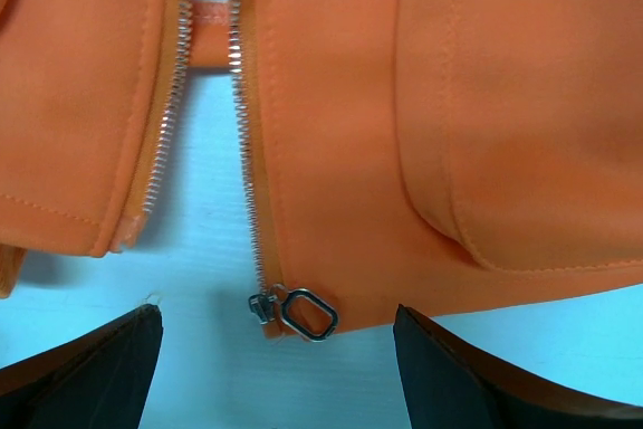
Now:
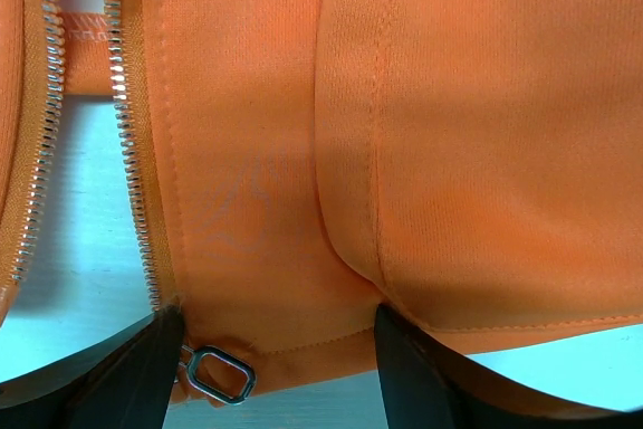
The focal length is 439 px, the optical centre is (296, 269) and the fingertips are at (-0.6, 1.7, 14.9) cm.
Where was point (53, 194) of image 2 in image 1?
[173, 148]
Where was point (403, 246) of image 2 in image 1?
[473, 192]
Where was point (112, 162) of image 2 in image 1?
[218, 123]
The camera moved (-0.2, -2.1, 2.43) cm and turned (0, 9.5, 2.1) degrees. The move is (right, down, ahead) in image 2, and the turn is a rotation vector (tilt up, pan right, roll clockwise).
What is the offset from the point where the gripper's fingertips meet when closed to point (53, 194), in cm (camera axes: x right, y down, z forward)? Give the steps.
Same point in image 1: (173, 148)
Lens distortion: small
With the camera's turn undone = (173, 148) rotated by (0, -9.5, -2.1) degrees = (85, 146)
Parallax in y = 146 − 194 = -48 px
Pixels from centre = 146 − 269 = -123 px
Depth = (focal length × move down − pixels from centre × move ahead) / parallax = (439 × (-2.1) − (-123) × 2.43) / (-48) = (-921.9 − (-298.89)) / (-48) = -623.01 / (-48) = 13.0 cm
Right of the camera = (x − centre x) × depth / focal length = (53 − 296) × 13.0 / 439 = -7.2 cm
Down from the camera = (y − centre y) × depth / focal length = (194 − 269) × 13.0 / 439 = -2.2 cm
From the fingertips = (right, down, depth) − fingertips = (-7.2, -2.2, 13.0) − (-0.6, 1.7, 14.9) = (-6.6, -3.9, -1.9) cm
Would closing now pinch that exact spot? no
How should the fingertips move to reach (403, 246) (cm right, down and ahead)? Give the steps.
Same point in image 1: (473, 192)
Lens distortion: small
With the camera's turn undone = (473, 192) rotated by (0, -9.5, -2.1) degrees = (390, 191)
Parallax in y = 191 − 246 = -55 px
Pixels from centre = 191 − 269 = -78 px
Depth = (focal length × move down − pixels from centre × move ahead) / parallax = (439 × (-2.1) − (-78) × 2.43) / (-55) = (-921.9 − (-189.54)) / (-55) = -732.36 / (-55) = 13.3 cm
Right of the camera = (x − centre x) × depth / focal length = (403 − 296) × 13.3 / 439 = 3.2 cm
Down from the camera = (y − centre y) × depth / focal length = (246 − 269) × 13.3 / 439 = -0.7 cm
From the fingertips = (right, down, depth) − fingertips = (3.2, -0.7, 13.3) − (-0.6, 1.7, 14.9) = (3.8, -2.4, -1.6) cm
Would closing now pinch that exact spot? no
